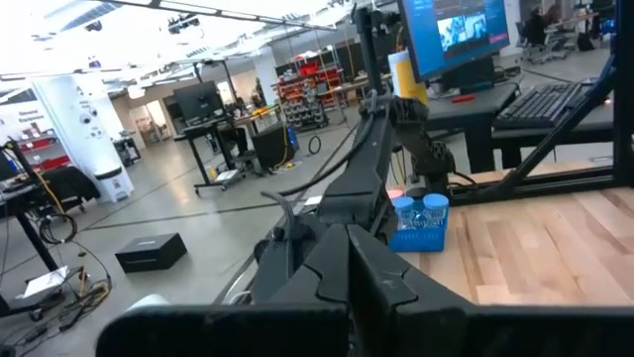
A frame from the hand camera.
**Question:** What's the distance from my viewpoint to the surface at (217, 313) (cm)? Roughly is fine.
**Answer:** 4

**Question:** Please tell me the depth of the surface at (328, 198) as seen from the camera. In cm, please. Roughly is fine.
**Answer:** 34

**Question:** Which one is farther, camera-wise: the surface at (284, 153) or the surface at (499, 261)?
**Answer:** surface at (284, 153)

**Question:** The surface at (601, 257) closer than the surface at (349, 31)? Return a boolean.
**Answer:** true

